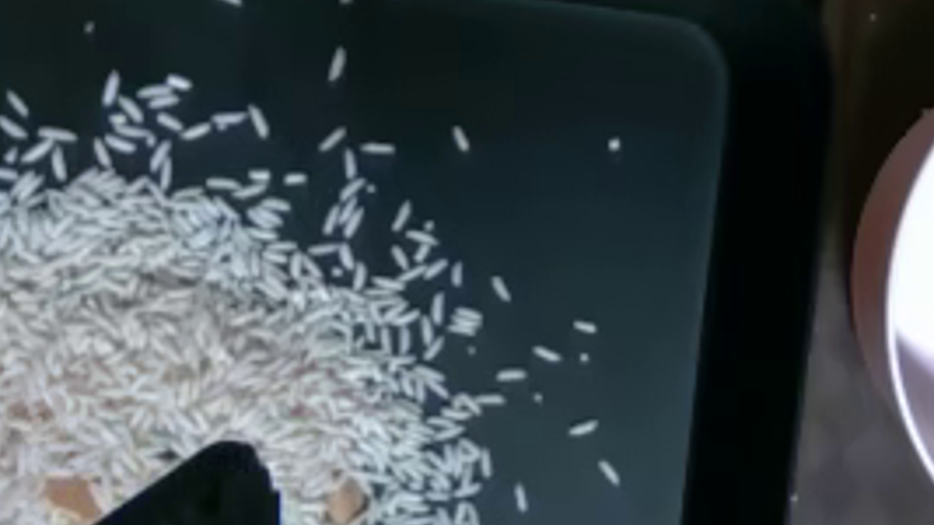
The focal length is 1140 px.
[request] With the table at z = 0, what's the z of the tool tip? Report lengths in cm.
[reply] approximately 16.2 cm
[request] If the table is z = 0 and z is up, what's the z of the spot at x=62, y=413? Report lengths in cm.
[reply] approximately 0.0 cm
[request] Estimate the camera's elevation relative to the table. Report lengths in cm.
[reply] approximately 25.5 cm
